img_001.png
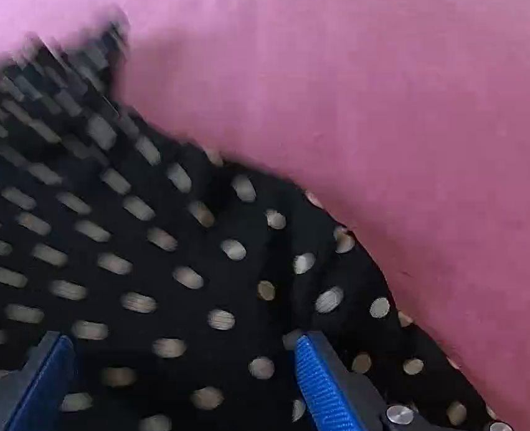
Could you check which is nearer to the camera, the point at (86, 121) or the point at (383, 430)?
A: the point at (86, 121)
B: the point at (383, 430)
B
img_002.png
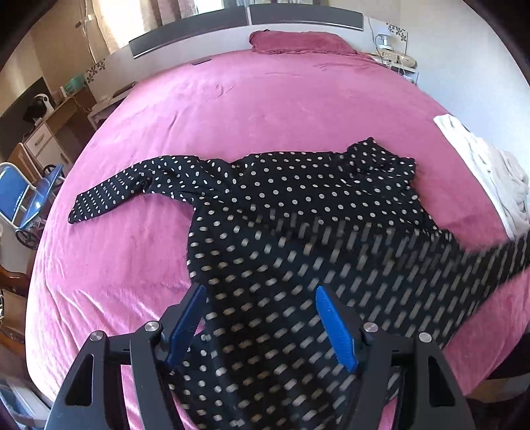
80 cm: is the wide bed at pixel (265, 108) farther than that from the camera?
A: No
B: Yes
A
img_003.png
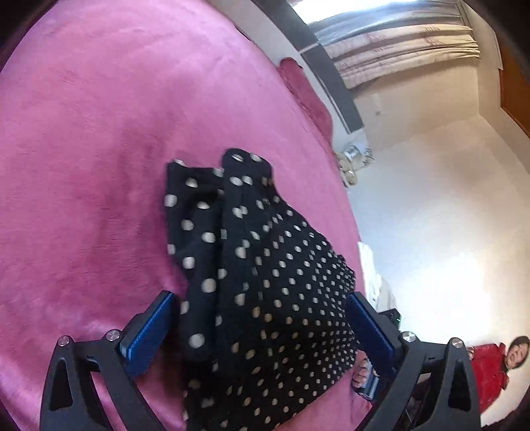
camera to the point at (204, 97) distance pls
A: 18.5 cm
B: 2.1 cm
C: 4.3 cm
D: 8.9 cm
A
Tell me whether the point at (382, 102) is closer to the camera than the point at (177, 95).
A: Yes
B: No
B
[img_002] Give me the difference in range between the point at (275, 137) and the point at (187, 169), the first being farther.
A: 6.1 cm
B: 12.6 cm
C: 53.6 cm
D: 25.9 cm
A
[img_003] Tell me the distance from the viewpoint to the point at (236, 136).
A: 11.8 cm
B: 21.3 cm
B
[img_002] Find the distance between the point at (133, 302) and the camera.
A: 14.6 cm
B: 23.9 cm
B
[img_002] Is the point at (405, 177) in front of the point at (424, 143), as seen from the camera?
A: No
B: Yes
B
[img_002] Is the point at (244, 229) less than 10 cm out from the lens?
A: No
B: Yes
A
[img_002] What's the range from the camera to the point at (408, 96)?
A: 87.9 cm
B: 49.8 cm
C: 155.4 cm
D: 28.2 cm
B
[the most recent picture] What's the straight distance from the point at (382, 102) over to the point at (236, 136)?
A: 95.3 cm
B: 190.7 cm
B
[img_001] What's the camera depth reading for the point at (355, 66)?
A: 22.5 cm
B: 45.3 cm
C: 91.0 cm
A
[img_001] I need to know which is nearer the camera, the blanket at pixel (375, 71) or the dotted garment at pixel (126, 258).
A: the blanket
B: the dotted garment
B
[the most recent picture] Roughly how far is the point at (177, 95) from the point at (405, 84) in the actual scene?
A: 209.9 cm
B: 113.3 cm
A
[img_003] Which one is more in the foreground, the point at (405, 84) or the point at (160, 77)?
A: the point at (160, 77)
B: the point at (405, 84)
A
